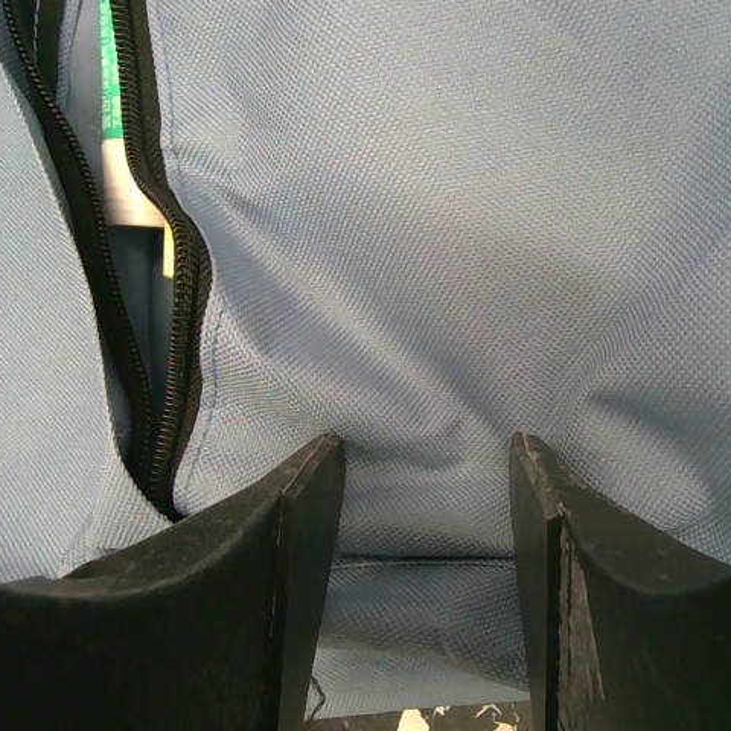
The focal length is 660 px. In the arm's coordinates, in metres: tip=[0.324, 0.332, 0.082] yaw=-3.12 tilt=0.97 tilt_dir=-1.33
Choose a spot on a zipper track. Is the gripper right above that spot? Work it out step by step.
Zipper track: at (140, 102)
Going straight down, the gripper lands at: (428, 449)
Error right in the picture ≈ -0.063 m
Error up in the picture ≈ 0.082 m
Picture right, in the arm's axes = (cos(yaw), sin(yaw)) = (cos(-3.12), sin(-3.12)) = (-1.000, -0.022)
Picture up, in the arm's axes = (-sin(yaw), cos(yaw)) = (0.022, -1.000)
Move = error right × picture right + error up × picture up = -0.063 × (-1.000, -0.022) + 0.082 × (0.022, -1.000) = (0.065, -0.081) m
Target = tip + move = (0.324, 0.332) + (0.065, -0.081) = (0.389, 0.251) m
Length of the move = √(0.065² + (-0.081)²) = 0.104 m
Lined up (within 0.02 m)? 0.104 ≥ 0.02, so no
